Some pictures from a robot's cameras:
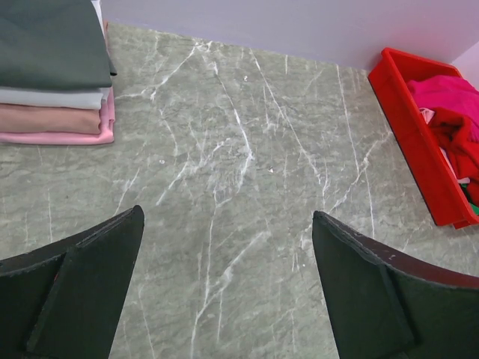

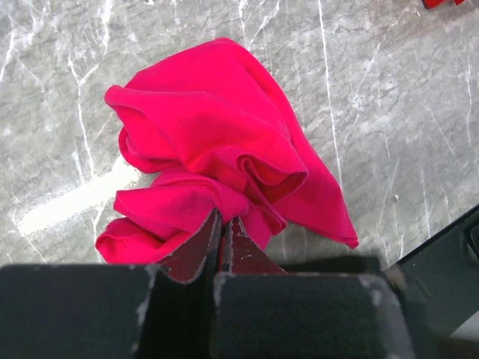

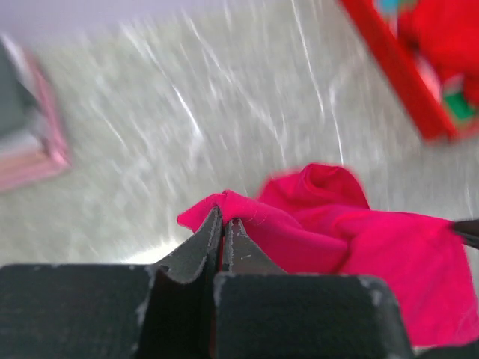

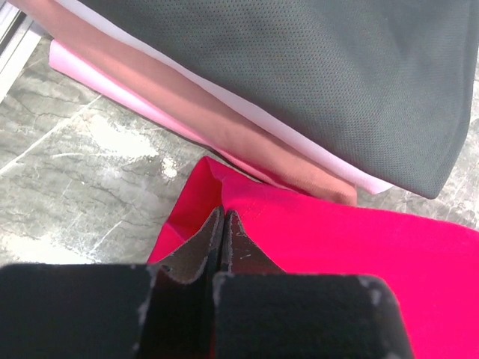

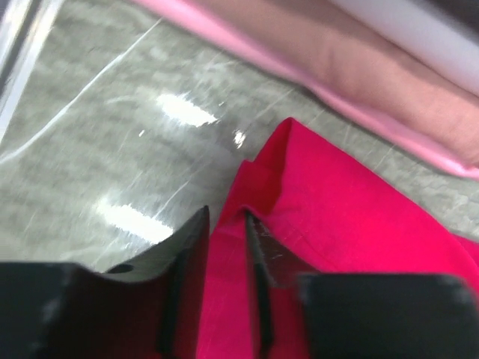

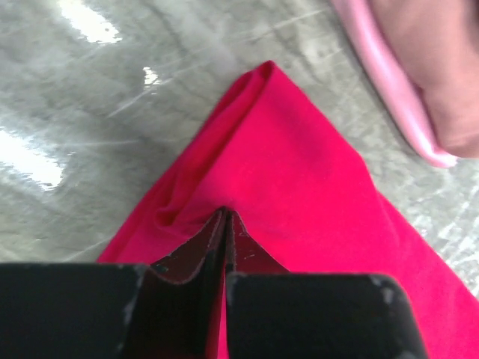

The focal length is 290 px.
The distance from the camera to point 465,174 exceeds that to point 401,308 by 202 millimetres.
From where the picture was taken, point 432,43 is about 122 millimetres away.
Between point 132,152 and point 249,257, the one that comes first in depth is point 249,257.
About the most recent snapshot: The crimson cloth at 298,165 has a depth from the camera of 157 millimetres.
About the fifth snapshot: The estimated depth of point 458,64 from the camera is 111 millimetres.
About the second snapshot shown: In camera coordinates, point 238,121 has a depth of 180 millimetres.
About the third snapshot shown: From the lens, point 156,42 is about 557 millimetres away.
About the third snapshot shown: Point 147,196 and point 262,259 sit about 404 millimetres from each other.
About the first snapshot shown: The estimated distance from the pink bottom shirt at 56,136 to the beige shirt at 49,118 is 29 millimetres.
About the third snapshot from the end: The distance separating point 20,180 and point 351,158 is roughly 208 millimetres.
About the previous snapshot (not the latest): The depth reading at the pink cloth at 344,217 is 175 millimetres.
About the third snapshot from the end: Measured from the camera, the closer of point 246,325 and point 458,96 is point 246,325.
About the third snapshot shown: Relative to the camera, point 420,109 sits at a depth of 518 millimetres.
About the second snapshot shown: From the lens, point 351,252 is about 362 millimetres away.
